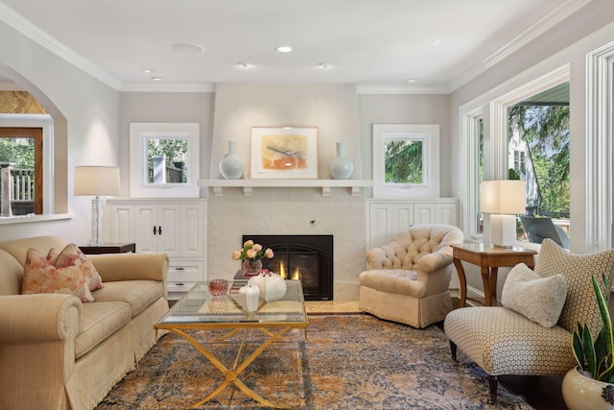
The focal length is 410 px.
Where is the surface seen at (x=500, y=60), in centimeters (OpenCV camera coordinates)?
(187, -140, 399)

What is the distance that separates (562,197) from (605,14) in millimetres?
1325

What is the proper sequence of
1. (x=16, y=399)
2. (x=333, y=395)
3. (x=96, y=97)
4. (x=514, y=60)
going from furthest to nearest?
(x=96, y=97) → (x=514, y=60) → (x=333, y=395) → (x=16, y=399)

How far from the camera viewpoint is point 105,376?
95.3 inches

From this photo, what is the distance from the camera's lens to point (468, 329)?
101 inches

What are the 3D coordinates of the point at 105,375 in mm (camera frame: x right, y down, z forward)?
(-1187, 1003, 2418)

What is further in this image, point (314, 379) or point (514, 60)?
point (514, 60)

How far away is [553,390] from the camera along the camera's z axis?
257cm

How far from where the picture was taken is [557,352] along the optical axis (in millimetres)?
2307

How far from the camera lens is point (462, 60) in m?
4.21

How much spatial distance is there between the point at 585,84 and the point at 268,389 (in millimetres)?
2955

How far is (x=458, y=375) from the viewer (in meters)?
2.73

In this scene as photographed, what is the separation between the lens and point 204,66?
4383 millimetres

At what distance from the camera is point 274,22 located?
10.8 feet

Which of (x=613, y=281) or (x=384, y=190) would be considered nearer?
(x=613, y=281)

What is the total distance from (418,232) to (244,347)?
2.36m

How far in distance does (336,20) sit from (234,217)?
259 cm

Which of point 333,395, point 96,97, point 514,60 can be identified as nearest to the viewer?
point 333,395

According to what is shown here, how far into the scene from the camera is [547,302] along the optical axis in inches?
95.0

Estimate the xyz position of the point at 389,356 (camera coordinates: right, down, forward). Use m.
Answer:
(0.61, 1.13, 3.06)

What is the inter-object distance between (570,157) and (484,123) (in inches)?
56.0

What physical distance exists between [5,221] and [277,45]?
8.60ft

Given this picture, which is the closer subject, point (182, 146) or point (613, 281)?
point (613, 281)
